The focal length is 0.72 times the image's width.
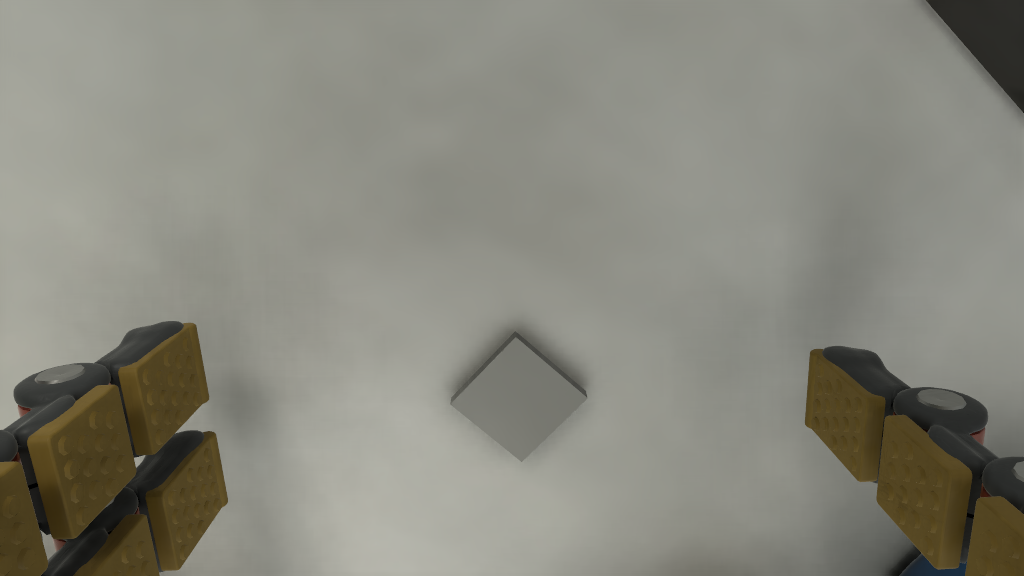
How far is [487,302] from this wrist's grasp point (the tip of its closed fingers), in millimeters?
26

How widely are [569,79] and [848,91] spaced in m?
0.063

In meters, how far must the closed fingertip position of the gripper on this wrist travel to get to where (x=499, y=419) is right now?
0.020

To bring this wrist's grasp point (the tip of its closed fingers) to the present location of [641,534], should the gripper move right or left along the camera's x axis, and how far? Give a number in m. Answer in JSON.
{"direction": "right", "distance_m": 0.036}

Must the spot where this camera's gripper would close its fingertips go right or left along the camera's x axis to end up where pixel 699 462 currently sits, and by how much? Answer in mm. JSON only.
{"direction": "right", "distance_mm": 50}

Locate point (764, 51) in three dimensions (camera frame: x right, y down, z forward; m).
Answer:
(0.056, -0.053, 0.165)

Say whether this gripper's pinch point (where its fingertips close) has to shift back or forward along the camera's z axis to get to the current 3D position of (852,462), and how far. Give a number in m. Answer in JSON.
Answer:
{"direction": "back", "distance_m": 0.022}

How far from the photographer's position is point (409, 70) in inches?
6.52

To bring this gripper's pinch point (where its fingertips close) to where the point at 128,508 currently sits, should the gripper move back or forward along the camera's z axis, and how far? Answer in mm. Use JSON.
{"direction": "back", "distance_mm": 28}

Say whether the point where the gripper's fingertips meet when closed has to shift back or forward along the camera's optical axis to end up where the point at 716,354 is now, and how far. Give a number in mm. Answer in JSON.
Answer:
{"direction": "forward", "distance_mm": 19}

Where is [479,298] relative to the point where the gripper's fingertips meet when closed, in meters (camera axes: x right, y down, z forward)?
(-0.007, -0.022, 0.014)

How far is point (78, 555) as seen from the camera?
12.5 cm

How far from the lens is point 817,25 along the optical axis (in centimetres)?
16.4

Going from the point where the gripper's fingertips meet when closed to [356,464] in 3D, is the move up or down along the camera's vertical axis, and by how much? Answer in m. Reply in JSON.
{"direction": "down", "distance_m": 0.021}

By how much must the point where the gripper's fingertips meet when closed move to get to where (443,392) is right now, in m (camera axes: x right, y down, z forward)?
(-0.017, 0.002, 0.022)

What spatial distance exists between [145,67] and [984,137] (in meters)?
0.191

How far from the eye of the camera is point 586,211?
0.575 ft

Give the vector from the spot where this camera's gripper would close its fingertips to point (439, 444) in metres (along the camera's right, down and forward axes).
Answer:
(-0.018, 0.016, 0.026)

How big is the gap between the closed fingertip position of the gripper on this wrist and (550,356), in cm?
2.3

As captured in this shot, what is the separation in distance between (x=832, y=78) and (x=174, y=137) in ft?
0.490
